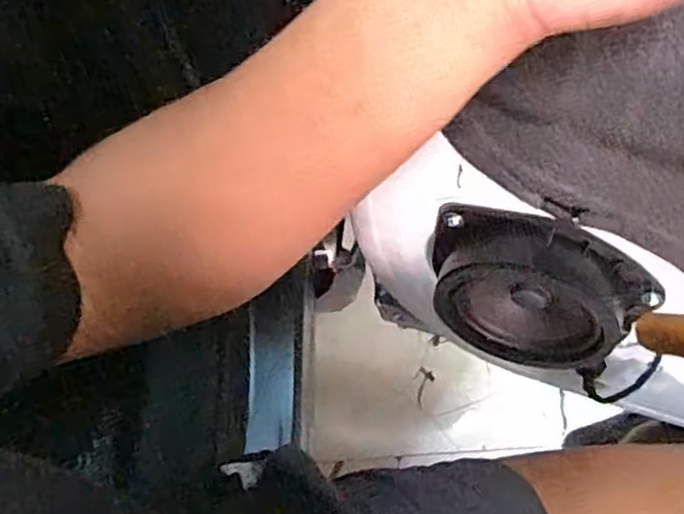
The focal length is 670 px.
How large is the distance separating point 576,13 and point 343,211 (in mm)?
132

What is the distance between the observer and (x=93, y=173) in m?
0.31

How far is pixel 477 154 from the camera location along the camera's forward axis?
389mm

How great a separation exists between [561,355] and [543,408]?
60.2 centimetres

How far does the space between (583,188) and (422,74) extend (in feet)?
0.65

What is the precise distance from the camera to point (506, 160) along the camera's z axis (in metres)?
0.38

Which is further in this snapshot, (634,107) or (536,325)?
(536,325)

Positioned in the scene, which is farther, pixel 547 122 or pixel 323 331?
pixel 323 331

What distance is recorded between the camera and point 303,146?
0.25m

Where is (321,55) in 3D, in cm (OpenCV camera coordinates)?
(-0.6, -7.1, 23.7)

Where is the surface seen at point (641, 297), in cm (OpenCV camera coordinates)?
(21.7, 3.0, 46.1)

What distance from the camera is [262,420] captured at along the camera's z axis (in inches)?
25.78

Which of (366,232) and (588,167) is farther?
(366,232)

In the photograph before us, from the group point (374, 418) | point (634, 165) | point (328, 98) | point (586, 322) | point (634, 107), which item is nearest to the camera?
point (328, 98)

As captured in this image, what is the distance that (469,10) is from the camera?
203 millimetres

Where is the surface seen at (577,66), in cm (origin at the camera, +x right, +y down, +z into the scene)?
(11.5, -9.2, 31.1)

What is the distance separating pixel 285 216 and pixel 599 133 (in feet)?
0.58

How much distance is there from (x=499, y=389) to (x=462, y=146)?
0.80 m

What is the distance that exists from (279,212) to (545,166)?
0.18m

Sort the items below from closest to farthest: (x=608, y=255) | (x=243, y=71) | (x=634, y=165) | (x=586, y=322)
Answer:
(x=243, y=71) < (x=634, y=165) < (x=608, y=255) < (x=586, y=322)

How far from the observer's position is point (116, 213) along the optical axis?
0.30 metres

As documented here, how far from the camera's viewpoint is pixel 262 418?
2.151ft

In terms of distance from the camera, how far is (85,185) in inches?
12.08
